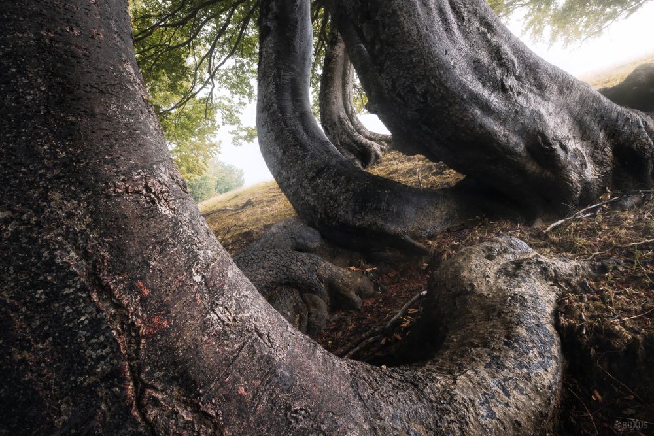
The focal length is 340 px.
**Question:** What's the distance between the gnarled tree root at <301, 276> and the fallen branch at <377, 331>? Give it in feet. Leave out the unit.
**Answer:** 1.7

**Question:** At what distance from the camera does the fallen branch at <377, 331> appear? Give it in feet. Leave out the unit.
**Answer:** 5.7

